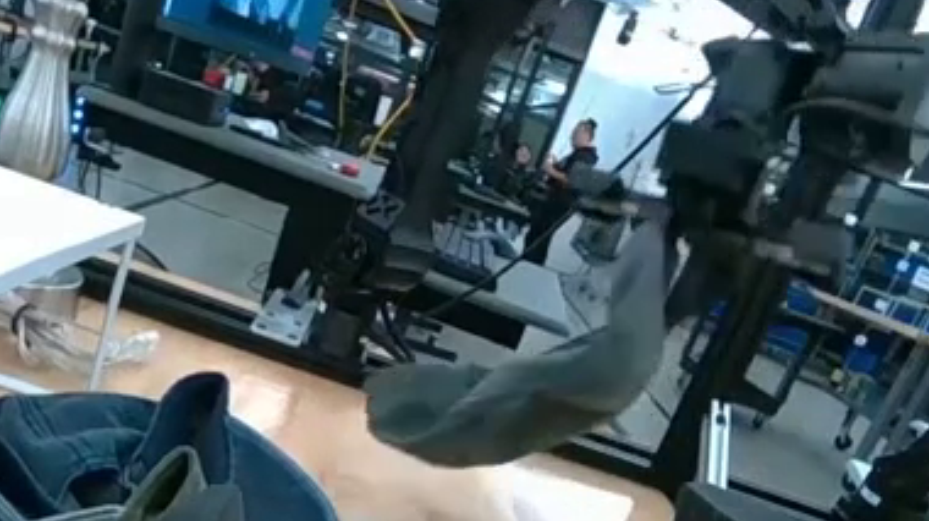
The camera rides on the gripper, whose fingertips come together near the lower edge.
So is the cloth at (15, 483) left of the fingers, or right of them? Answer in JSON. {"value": "left"}
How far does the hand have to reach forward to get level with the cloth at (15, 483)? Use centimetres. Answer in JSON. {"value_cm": 21.9}
